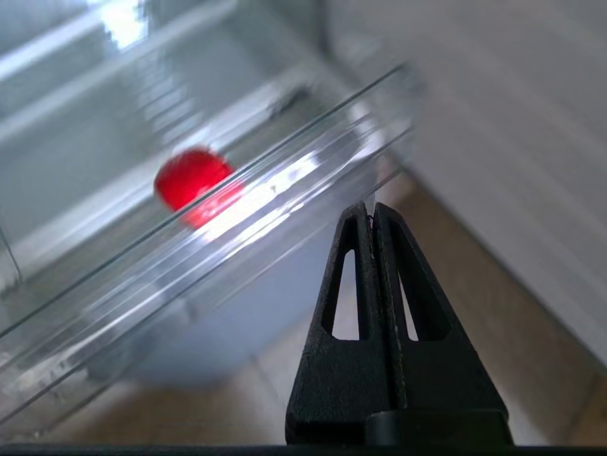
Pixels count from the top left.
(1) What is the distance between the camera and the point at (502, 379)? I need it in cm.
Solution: Its depth is about 106.2 centimeters.
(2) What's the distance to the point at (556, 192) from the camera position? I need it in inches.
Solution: Approximately 10.0 inches.
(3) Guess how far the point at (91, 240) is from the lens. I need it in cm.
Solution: I'd say 53.6 centimeters.
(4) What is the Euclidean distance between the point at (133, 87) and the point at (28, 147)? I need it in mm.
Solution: Approximately 145 millimeters.
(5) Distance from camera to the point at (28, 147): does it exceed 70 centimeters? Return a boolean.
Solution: false
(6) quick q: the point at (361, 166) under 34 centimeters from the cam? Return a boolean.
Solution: false
